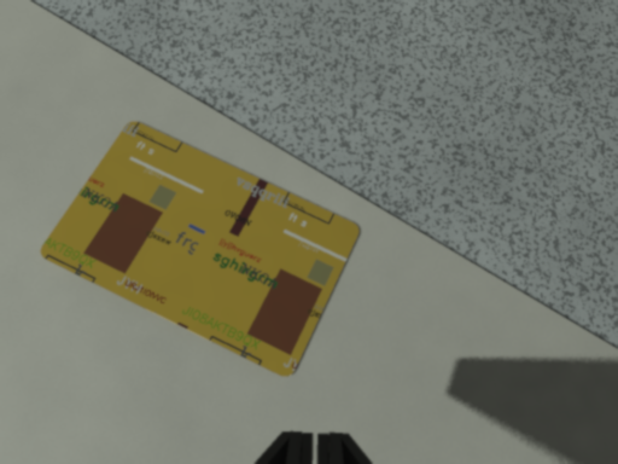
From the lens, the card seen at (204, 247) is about 17.8 cm away.
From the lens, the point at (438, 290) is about 18.0 cm away.
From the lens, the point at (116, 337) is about 16.7 cm away.
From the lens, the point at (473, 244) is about 18.9 cm away.
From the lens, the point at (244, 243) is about 17.9 cm away.
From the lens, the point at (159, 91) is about 19.7 cm away.
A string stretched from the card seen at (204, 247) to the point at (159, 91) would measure 6.0 cm.
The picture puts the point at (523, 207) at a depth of 19.5 cm.
